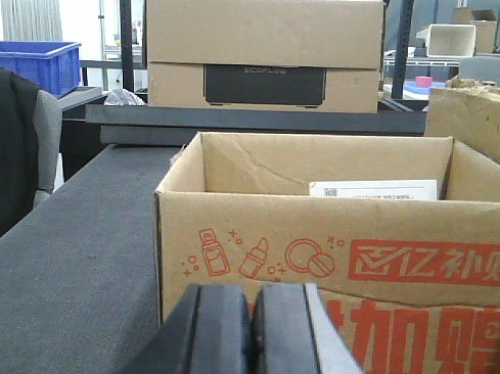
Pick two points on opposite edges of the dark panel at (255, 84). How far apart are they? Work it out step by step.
Physical size ≈ 25.0 cm
Edge pixels: (204, 84), (324, 86)
Size in the image = √((324 − 204)² + (86 − 84)²) = 120 px
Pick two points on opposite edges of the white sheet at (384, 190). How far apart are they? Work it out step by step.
Physical size ≈ 10.3 cm
Edge pixels: (309, 190), (438, 190)
Size in the image = 438 − 309 = 129 px
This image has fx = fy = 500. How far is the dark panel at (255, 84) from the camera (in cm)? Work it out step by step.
Depth = focal length × physical size ÷ size in the image = 500 × 25.0 ÷ 120 = 104.2 cm
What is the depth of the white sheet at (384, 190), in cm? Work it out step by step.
Depth = focal length × physical size ÷ size in the image = 500 × 10.3 ÷ 129 = 39.9 cm
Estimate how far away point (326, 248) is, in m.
0.261
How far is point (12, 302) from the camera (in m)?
0.460
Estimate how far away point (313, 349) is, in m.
0.080
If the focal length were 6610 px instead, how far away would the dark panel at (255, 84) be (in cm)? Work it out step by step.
Depth = focal length × physical size ÷ size in the image = 6610 × 25.0 ÷ 120 = 1377.1 cm
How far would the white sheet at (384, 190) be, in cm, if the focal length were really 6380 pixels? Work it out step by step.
Depth = focal length × physical size ÷ size in the image = 6380 × 10.3 ÷ 129 = 509.4 cm
